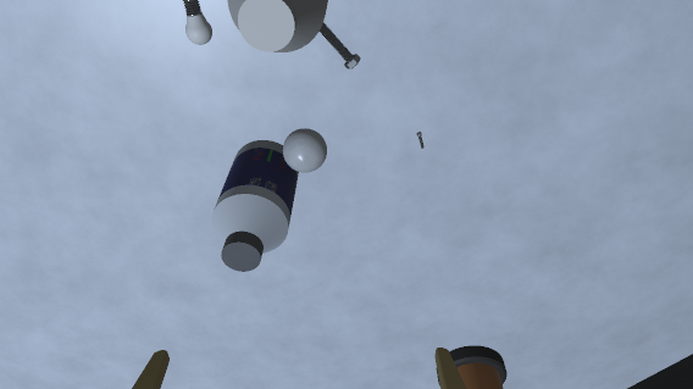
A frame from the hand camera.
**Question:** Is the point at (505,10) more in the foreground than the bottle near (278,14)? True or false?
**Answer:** false

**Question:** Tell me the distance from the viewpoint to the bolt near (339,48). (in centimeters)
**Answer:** 39.3 cm

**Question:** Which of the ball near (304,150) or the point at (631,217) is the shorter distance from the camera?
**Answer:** the ball near (304,150)

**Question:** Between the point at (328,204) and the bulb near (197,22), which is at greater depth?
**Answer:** the point at (328,204)

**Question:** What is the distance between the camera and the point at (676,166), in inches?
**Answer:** 18.2 in

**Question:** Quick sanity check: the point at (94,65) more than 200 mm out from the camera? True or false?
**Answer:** true

